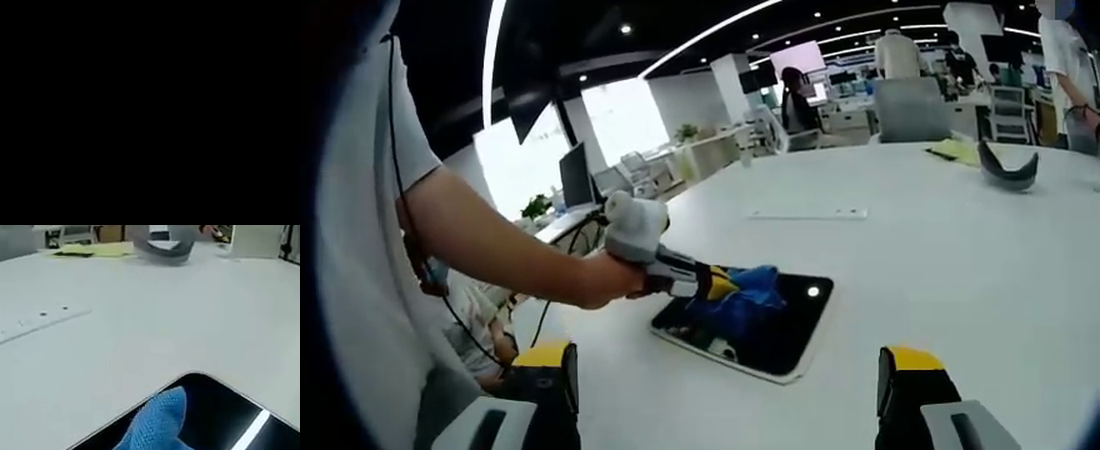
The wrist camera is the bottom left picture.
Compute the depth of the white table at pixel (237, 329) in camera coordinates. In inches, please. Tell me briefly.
Maybe 12.9 inches.
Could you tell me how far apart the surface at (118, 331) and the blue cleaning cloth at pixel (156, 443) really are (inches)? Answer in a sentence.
They're about 7.3 inches apart.
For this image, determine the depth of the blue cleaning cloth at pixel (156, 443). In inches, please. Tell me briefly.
4.7 inches, roughly.
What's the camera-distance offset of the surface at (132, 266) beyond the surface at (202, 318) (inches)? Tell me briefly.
Roughly 10.0 inches.
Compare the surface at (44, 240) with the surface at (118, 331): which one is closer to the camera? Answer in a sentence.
The surface at (118, 331) is the nearer one.
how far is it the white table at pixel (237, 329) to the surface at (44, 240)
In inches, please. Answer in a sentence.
I get 105.3 inches.
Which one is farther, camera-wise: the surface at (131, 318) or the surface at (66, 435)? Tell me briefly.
Farther: the surface at (131, 318)
